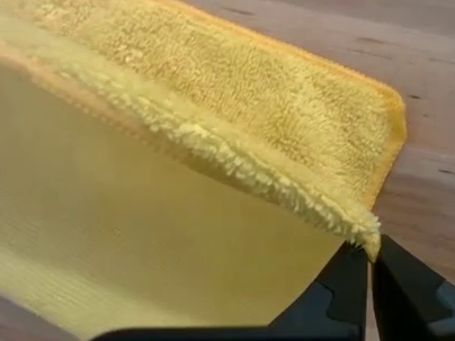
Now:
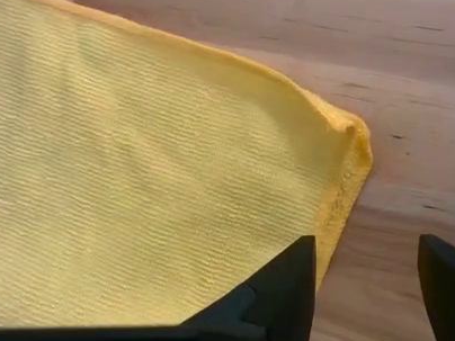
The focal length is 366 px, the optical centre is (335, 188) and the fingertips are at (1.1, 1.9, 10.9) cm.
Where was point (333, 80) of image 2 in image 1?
[348, 34]
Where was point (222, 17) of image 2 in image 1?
out of view
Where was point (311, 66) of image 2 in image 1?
[324, 19]
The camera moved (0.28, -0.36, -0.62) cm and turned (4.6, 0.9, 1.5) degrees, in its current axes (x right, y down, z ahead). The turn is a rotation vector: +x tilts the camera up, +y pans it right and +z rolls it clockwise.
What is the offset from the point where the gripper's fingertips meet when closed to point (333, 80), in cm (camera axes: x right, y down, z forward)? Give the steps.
Same point in image 1: (348, 34)
Lens distortion: small
Without the rotation = (348, 34) rotated by (-4.6, -0.9, -1.5) degrees = (338, 67)
Parallax in y = 67 - 80 = -13 px
Pixels from centre = 67 - 188 = -121 px
Depth = (focal length × move down - pixels from centre × move ahead) / parallax = (366 × (-0.36) - (-121) × (-0.62)) / (-13) = (-131.76 - 75.02) / (-13) = -206.78 / (-13) = 15.9 cm
Right of the camera = (x - centre x) × depth / focal length = (333 - 335) × 15.9 / 366 = -0.1 cm
Down from the camera = (y - centre y) × depth / focal length = (80 - 188) × 15.9 / 366 = -4.7 cm
From the fingertips = (right, down, depth) - fingertips = (-0.1, -4.7, 15.9) - (1.1, 1.9, 10.9) = (-1.2, -6.6, 5.0) cm
If I closed now, would that point be between the fingertips? no
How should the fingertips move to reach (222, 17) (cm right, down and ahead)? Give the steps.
Same point in image 1: out of view, so can't triangulate
Estimated depth ≈ 16.9 cm
Right of the camera = (x - centre x) × depth / focal length = (222 - 335) × 16.9 / 366 = -5.2 cm
Down from the camera = (y - centre y) × depth / focal length = (17 - 188) × 16.9 / 366 = -7.9 cm
From the fingertips = (right, down, depth) - fingertips = (-5.2, -7.9, 16.9) - (1.1, 1.9, 10.9) = (-6.3, -9.8, 6.0) cm
If I closed now, would that point be between the fingertips? no
